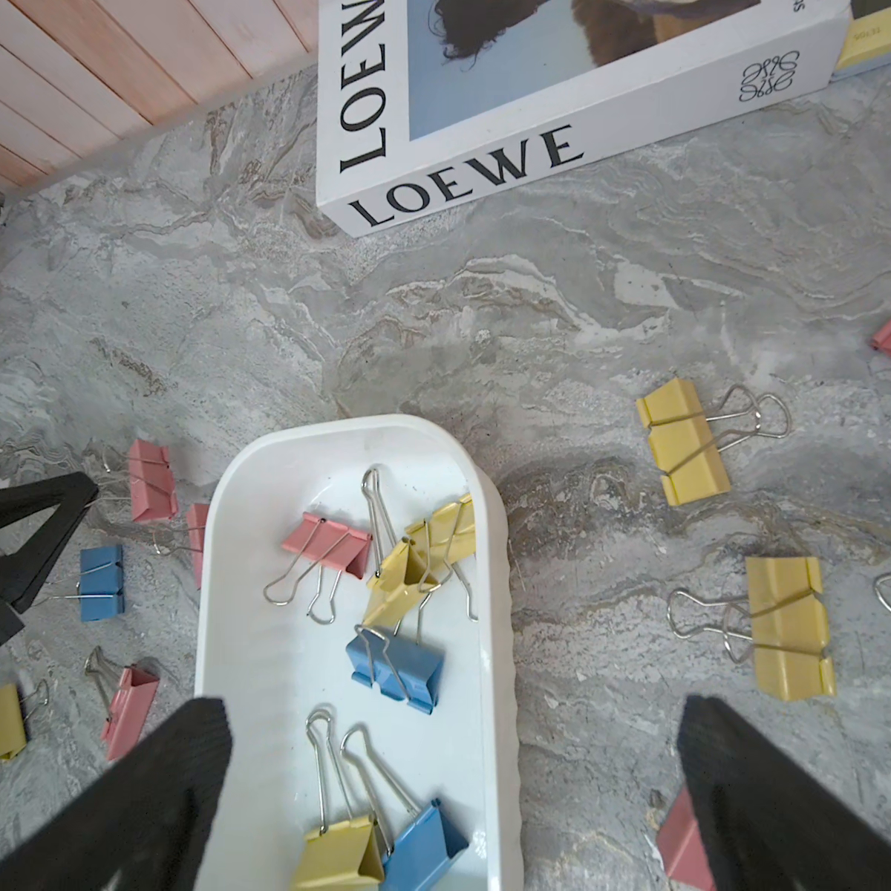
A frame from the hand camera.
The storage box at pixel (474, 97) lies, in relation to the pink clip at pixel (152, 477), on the right side of it in the image.
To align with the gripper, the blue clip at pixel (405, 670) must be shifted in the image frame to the right.
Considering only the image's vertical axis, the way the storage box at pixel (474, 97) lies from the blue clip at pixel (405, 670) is up.
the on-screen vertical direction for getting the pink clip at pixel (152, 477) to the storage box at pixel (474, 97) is up
